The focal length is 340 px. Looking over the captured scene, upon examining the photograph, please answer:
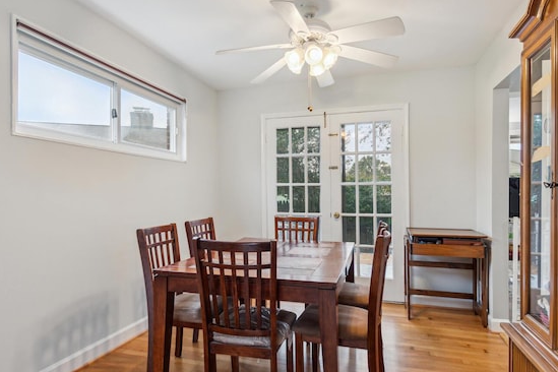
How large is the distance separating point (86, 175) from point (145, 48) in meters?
1.32

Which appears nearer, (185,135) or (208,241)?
(208,241)

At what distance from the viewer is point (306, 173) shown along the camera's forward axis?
4083 mm

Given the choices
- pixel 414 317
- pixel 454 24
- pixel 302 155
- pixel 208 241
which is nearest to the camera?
pixel 208 241

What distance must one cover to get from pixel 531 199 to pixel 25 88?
9.17 feet

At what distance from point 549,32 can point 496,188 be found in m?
2.03

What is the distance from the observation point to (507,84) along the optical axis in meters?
2.81

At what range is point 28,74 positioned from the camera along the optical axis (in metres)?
2.08

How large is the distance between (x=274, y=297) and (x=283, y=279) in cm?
10

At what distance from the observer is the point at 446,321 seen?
319 centimetres

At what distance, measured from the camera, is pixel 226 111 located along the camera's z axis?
14.4ft

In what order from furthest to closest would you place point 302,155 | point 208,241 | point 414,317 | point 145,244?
point 302,155 > point 414,317 > point 145,244 > point 208,241

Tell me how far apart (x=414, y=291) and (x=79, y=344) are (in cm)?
294

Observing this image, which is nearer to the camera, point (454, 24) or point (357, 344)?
point (357, 344)

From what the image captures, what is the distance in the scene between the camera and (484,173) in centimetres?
323

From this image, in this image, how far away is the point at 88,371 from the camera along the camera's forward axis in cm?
230

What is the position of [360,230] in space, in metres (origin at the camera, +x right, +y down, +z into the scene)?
(0.93, 0.50, 3.88)

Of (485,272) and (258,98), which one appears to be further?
(258,98)

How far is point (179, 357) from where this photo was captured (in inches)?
98.0

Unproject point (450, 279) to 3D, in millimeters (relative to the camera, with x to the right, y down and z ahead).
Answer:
(1782, 965, 3544)

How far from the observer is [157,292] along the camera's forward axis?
75.0 inches

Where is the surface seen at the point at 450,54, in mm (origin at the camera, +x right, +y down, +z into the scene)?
(1637, -1257, 3230)

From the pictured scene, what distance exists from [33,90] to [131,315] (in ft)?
6.14
